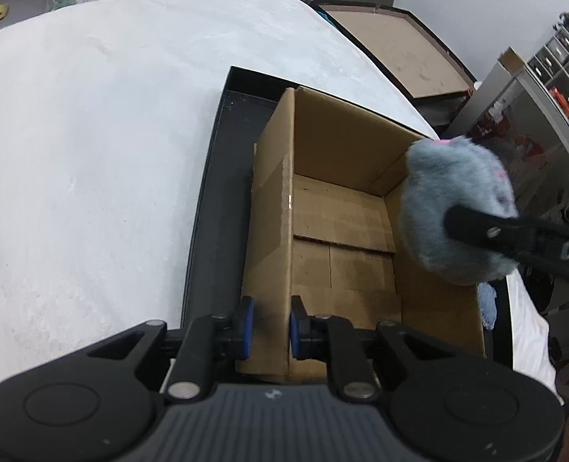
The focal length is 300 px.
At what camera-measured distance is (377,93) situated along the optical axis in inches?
16.78

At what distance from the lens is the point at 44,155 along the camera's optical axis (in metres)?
0.20

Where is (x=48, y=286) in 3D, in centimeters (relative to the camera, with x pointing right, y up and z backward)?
(-16.7, -4.0, -16.2)

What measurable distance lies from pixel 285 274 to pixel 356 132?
14.1 centimetres

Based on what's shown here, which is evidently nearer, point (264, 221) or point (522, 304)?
point (264, 221)

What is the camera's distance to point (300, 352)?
0.09 meters

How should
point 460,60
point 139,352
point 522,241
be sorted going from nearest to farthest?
point 139,352 → point 522,241 → point 460,60

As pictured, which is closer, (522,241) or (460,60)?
(522,241)

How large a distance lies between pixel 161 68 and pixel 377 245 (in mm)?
308

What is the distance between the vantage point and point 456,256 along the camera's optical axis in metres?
0.14

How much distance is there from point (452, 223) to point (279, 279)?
0.09m

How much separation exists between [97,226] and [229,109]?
17.9 centimetres

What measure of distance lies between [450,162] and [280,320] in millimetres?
122

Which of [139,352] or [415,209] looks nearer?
[139,352]

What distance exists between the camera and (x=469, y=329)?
0.534 ft

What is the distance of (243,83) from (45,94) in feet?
0.75

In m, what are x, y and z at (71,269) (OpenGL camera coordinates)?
(-0.153, -0.028, -0.175)

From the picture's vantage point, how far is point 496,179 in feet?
0.45

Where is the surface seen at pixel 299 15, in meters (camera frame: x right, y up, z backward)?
(0.033, 0.419, -0.475)

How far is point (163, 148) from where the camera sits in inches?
9.84

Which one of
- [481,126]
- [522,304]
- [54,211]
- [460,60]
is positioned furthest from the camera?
[460,60]

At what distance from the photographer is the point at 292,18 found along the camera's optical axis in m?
0.46

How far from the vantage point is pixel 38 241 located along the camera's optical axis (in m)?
0.17
